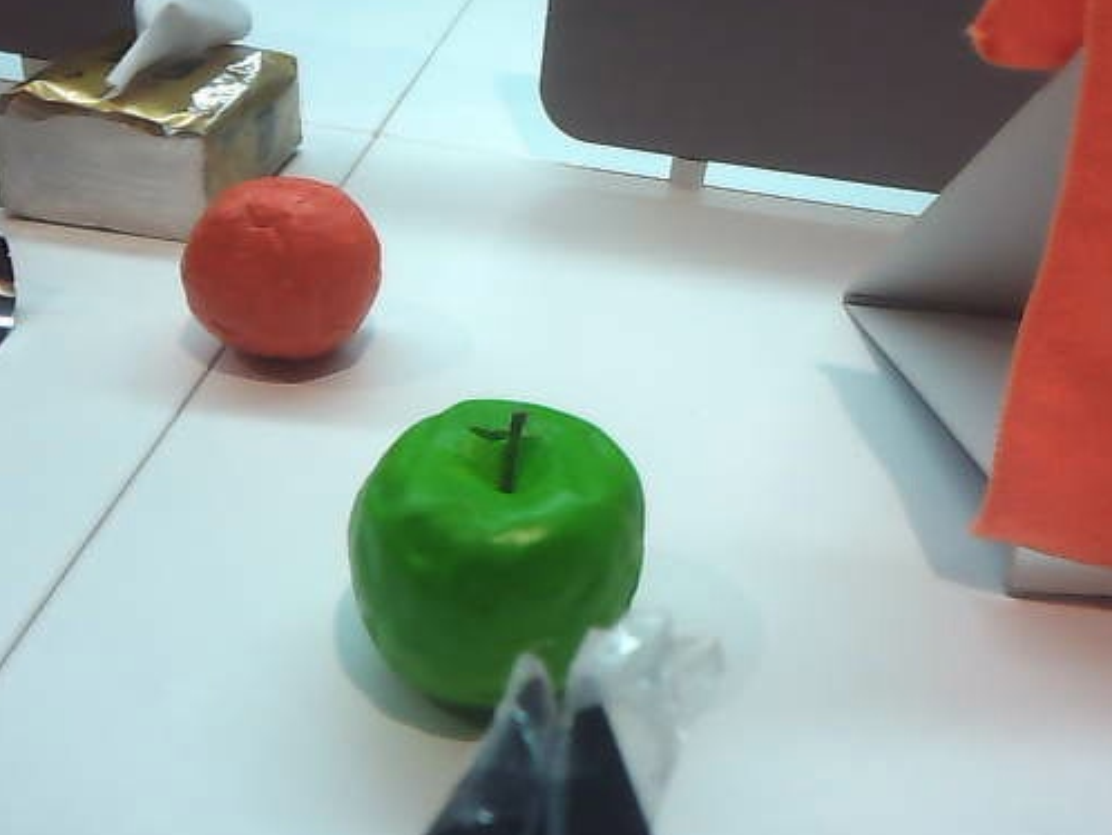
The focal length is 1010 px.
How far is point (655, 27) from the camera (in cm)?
60.2
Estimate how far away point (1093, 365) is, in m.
0.327
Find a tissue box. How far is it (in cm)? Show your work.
Position in the image: (137, 159)
Edge pixels: (138, 232), (144, 74)
Size in pixels = sqrt((144 - 138)**2 + (232 - 74)**2) = 158 px
Actual size ~ 7.7 cm
Depth = focal length * actual size / size in pixels = 1010 * 7.7 / 158 = 49.2 cm
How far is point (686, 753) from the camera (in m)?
0.279
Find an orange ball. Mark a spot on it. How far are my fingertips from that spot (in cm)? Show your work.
Where the fingertips would meet: at (556, 723), depth ~ 9.5 cm
Orange ball: at (282, 271), depth ~ 37.2 cm
Ahead = object depth - fingertip depth = 37.2 - 9.5 = 27.7 cm
Right of the fingertips ~ -12.8 cm
Down from the fingertips ~ -5.5 cm
Distance = sqrt(ahead**2 + right**2 + down**2) = sqrt(27.7**2 + (-12.8)**2 + (-5.5)**2) = 31.0 cm
